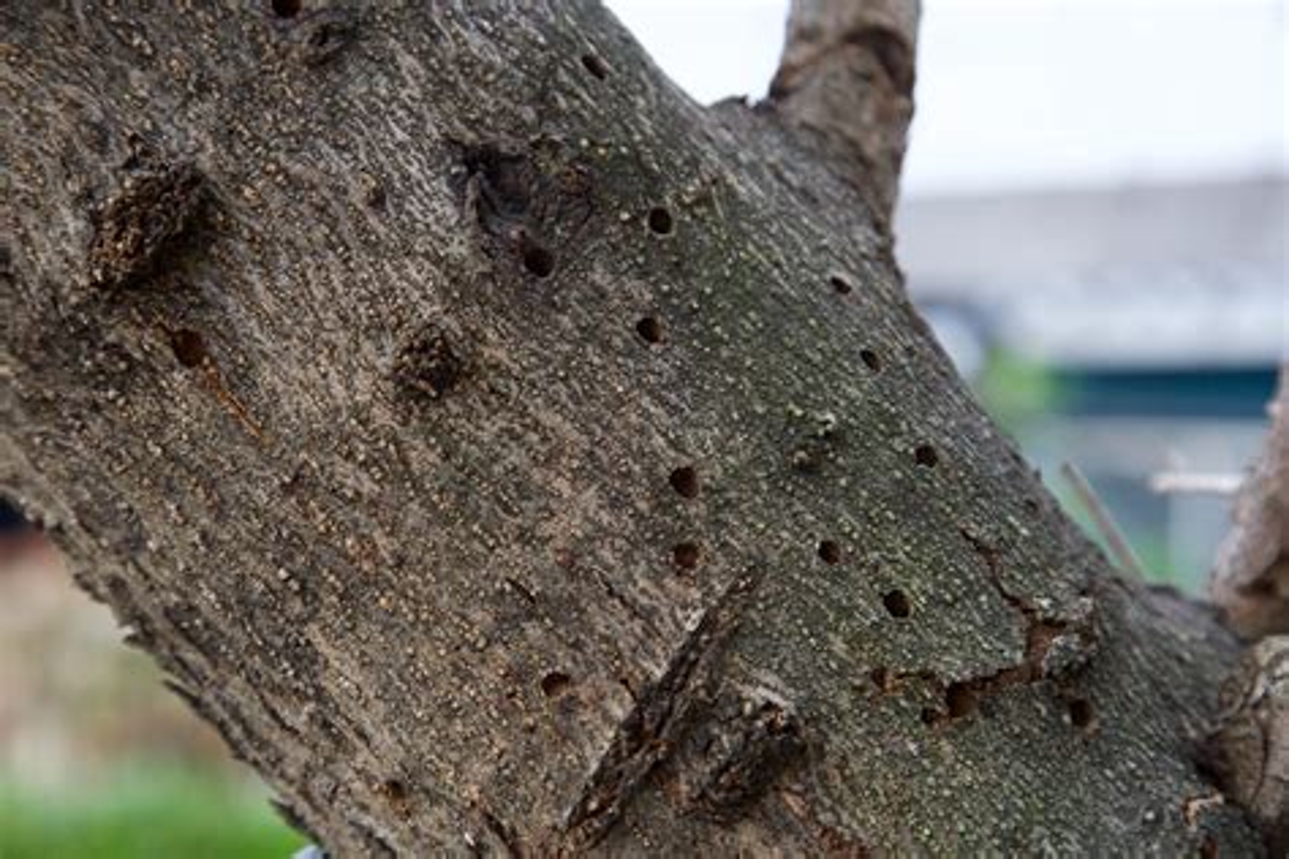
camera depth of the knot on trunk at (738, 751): 453 mm
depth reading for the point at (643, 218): 477 mm
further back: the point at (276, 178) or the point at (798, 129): the point at (798, 129)
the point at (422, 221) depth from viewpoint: 461 mm
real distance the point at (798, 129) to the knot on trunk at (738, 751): 164 mm
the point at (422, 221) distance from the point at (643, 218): 44 mm
